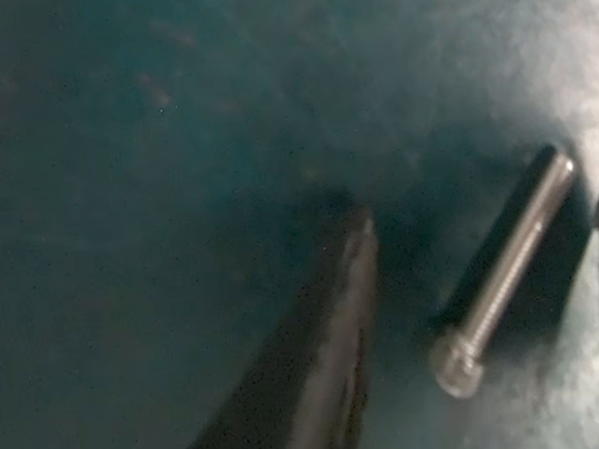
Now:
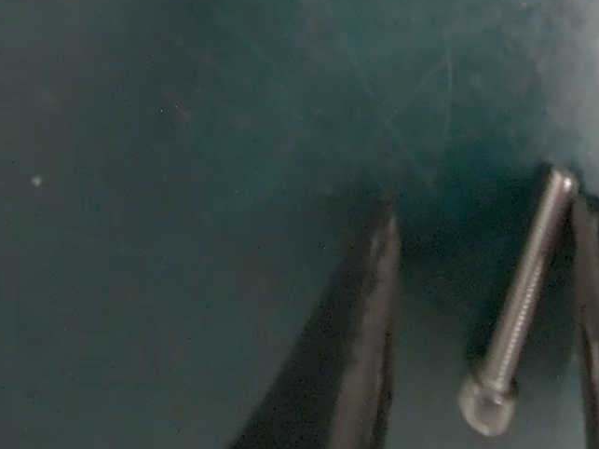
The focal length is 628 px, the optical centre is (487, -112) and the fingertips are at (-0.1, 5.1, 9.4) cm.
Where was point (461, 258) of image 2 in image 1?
[440, 237]
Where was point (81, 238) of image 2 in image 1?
[36, 233]
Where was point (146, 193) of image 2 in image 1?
[114, 182]
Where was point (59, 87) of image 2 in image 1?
[19, 70]
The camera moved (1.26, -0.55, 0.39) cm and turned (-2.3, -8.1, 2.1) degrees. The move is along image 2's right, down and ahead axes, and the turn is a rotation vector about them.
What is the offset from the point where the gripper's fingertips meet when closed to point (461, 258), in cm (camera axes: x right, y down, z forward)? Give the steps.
Same point in image 1: (440, 237)
Lens distortion: small
With the camera's turn undone = (440, 237) rotated by (2.3, 8.1, -2.1) degrees = (541, 205)
Disparity in x = 541 - 461 = 80 px
Pixels from centre = 541 - 487 = 54 px
Depth = (focal length * move right - pixels from centre * move ahead) / disparity = (628 * 1.26 - 54 * 0.39) / 80 = (791.28 - 21.06) / 80 = 770.22 / 80 = 9.6 cm
Right of the camera ~ -0.4 cm
Down from the camera ~ 5.3 cm
From the fingertips = (right, down, depth) - fingertips = (-0.4, 5.3, 9.6) - (-0.1, 5.1, 9.4) = (-0.3, 0.2, 0.2) cm
Would the fingertips close on that exact spot? yes
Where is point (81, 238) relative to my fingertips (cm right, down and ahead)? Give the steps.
Same point in image 1: (36, 233)
Lens distortion: small
With the camera's turn undone = (36, 233) rotated by (2.3, 8.1, -2.1) degrees = (177, 188)
Disparity in x = 177 - 81 = 96 px
Pixels from centre = 177 - 487 = -310 px
Depth = (focal length * move right - pixels from centre * move ahead) / disparity = (628 * 1.26 - (-310) * 0.39) / 96 = (791.28 - (-120.9)) / 96 = 912.18 / 96 = 9.5 cm
Right of the camera ~ -6.2 cm
Down from the camera ~ 5.0 cm
From the fingertips = (right, down, depth) - fingertips = (-6.2, 5.0, 9.5) - (-0.1, 5.1, 9.4) = (-6.1, -0.1, 0.1) cm
Would the fingertips close on that exact spot? no
